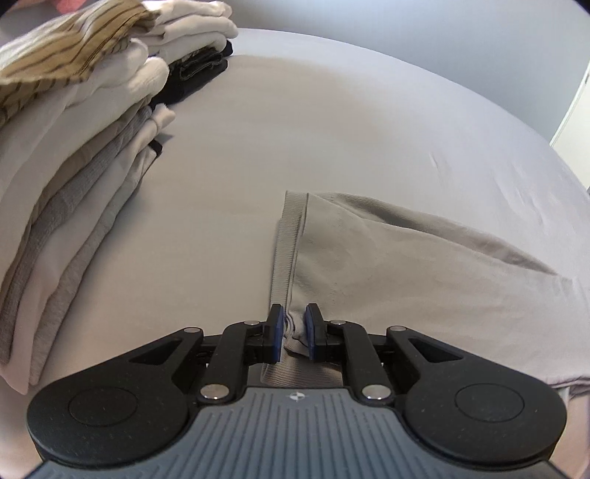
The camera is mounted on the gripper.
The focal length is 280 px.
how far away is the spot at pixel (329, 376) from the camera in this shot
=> 5.9 inches
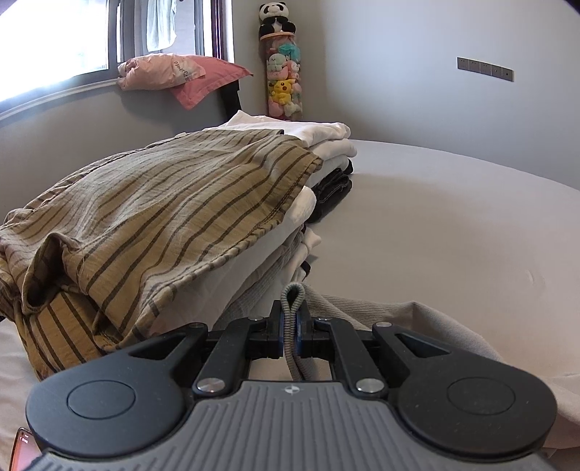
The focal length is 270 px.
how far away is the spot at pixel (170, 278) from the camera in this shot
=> 4.8 inches
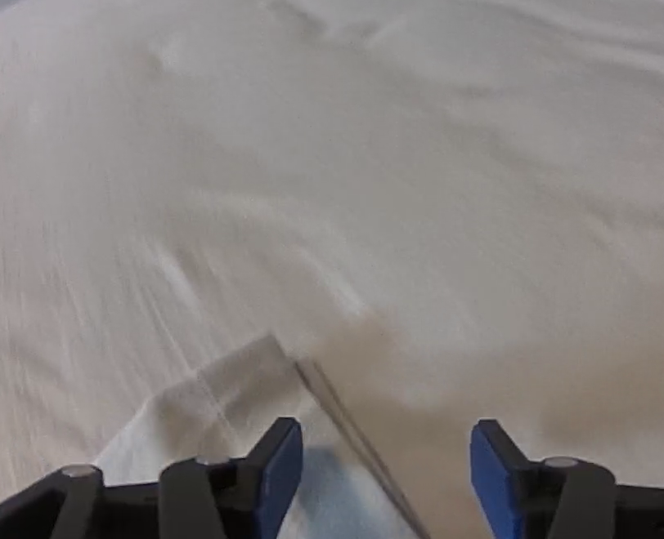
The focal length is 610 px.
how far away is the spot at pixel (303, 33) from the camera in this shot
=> 16.3 inches
